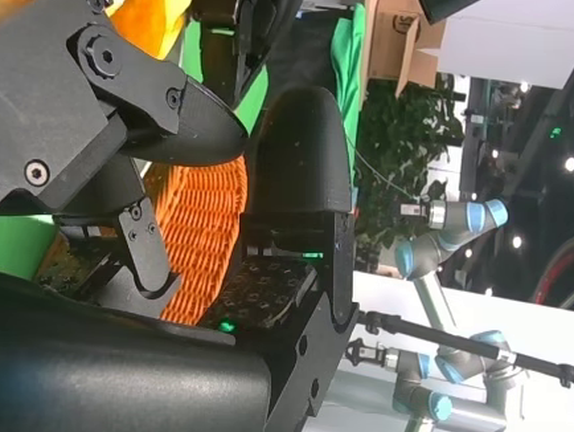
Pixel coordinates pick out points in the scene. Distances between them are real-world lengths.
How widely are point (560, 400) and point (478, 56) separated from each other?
1715 millimetres

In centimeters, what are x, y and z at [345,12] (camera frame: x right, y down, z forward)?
(15.0, -52.0, 134.5)

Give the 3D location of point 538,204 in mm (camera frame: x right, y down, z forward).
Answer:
(2724, -119, 5602)

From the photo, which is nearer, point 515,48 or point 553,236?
point 515,48

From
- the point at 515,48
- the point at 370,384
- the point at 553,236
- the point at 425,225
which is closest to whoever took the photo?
the point at 425,225

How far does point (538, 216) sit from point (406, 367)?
4.71 m

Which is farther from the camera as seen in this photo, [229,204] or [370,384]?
[370,384]

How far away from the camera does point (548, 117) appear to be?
545.7cm

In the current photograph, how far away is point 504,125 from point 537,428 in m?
4.54

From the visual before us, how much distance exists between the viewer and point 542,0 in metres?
2.38

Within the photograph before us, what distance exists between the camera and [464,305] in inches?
81.77

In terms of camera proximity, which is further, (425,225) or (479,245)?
(479,245)

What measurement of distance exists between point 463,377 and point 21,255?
5.459ft

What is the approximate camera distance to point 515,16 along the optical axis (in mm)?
2477

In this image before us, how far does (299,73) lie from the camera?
4.073 feet

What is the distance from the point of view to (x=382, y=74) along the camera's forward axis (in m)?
2.50

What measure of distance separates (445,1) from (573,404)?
6.740ft

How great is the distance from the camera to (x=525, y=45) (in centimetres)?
260.7

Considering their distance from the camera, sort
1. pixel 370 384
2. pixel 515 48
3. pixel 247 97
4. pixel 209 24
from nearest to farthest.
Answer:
pixel 209 24
pixel 247 97
pixel 370 384
pixel 515 48

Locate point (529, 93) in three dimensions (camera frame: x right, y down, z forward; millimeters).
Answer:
(2590, -1304, 5579)

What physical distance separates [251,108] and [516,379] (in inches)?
54.62

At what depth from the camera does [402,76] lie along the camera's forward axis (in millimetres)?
2408

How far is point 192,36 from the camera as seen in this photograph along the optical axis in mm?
579
